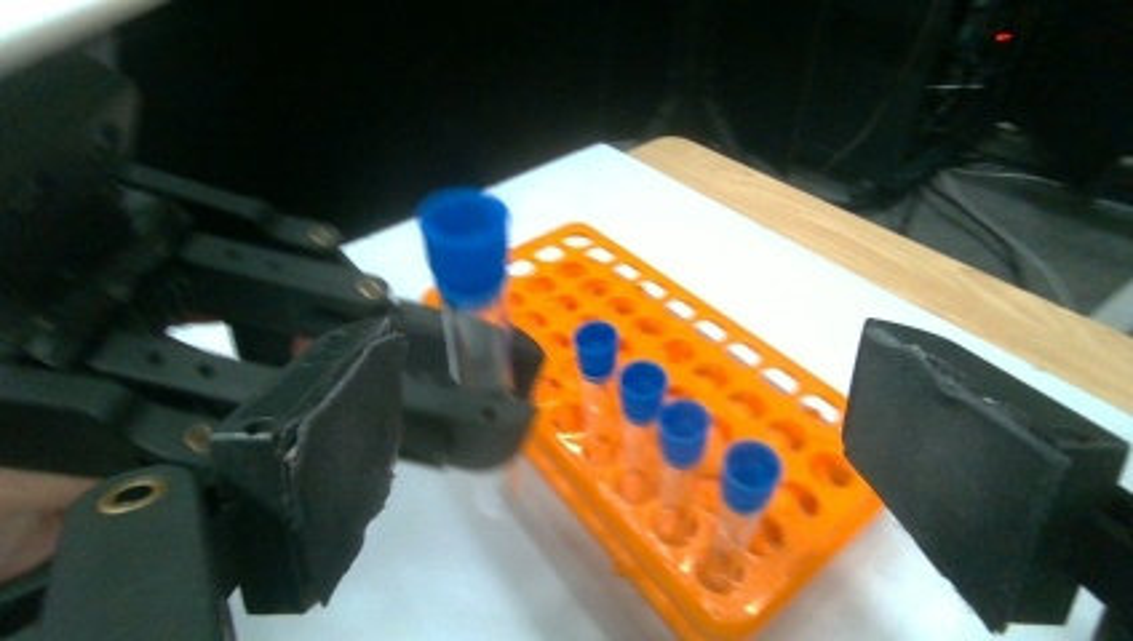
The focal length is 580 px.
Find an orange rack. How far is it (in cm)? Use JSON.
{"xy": [581, 281], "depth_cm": 34.2}
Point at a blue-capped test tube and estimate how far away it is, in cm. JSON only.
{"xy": [460, 217], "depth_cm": 11.3}
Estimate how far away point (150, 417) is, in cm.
10.9
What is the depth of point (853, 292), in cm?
39.2
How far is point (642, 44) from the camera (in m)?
1.46
